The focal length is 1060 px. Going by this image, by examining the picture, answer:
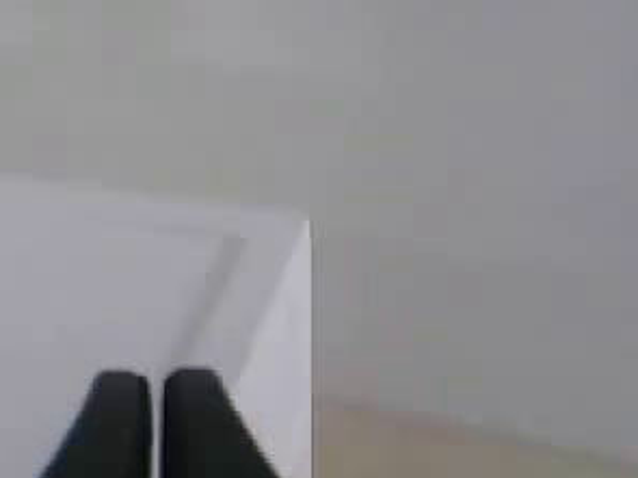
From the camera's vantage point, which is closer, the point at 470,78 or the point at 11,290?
the point at 11,290

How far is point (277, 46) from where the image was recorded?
54.5 centimetres

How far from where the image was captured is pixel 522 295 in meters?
0.597

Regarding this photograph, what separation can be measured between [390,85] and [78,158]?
189mm

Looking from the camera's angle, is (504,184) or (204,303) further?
(504,184)

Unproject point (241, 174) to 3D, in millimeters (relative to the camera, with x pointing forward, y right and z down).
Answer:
(591, -43, -36)

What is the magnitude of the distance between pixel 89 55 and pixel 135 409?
19.36 inches

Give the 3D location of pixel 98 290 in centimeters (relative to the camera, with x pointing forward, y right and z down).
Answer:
(38.7, -8.1, 1.9)

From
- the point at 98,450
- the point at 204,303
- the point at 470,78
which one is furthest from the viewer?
the point at 470,78

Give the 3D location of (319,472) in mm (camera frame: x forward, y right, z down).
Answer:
(649, -1, 137)

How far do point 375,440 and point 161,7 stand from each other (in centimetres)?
29.8

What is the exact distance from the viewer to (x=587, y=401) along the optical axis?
2.053 ft

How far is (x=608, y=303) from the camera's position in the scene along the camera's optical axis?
589mm

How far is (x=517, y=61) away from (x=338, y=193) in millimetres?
120

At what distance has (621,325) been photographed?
0.594 m

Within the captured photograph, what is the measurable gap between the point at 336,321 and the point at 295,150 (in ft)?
0.375

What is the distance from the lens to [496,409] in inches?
25.34

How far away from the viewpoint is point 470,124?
21.57 inches

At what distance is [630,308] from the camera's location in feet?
1.926

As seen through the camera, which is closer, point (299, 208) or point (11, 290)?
point (11, 290)

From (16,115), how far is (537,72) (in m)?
0.289

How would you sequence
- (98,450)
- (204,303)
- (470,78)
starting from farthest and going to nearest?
(470,78) > (204,303) > (98,450)

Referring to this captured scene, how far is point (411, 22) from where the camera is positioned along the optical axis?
1.718 feet
